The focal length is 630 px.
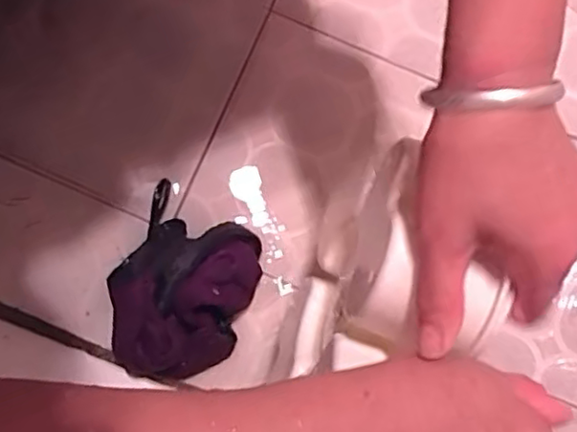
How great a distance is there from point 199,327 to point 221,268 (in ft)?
0.177

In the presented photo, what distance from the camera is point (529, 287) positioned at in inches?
11.75

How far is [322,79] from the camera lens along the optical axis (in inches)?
24.35

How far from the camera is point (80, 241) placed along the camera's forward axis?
57.9 cm

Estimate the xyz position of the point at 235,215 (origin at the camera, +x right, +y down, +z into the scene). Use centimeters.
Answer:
(-4.9, 0.0, 58.7)

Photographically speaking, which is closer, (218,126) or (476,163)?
(476,163)

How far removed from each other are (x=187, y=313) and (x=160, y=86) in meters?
0.230

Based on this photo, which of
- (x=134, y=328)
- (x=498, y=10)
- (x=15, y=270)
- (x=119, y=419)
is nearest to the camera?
(x=119, y=419)

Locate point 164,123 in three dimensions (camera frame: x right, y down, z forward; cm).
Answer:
(-12.0, -8.9, 60.6)

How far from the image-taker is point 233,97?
0.613 m

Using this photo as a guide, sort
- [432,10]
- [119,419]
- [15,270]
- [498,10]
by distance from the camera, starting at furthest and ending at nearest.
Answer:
[432,10], [15,270], [498,10], [119,419]

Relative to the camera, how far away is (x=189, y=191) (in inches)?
23.20

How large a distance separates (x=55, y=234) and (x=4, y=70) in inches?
6.39

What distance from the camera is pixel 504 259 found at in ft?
0.965

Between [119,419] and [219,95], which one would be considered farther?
[219,95]

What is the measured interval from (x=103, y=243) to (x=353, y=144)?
9.96 inches

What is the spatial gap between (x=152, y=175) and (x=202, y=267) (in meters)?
0.115

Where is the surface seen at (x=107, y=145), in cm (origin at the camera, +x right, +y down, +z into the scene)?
(-17.2, -6.7, 59.5)

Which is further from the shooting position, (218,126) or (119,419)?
(218,126)

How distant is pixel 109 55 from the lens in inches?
24.22

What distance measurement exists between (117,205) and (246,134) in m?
0.140

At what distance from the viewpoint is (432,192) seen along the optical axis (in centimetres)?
29.2

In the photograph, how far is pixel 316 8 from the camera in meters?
0.637
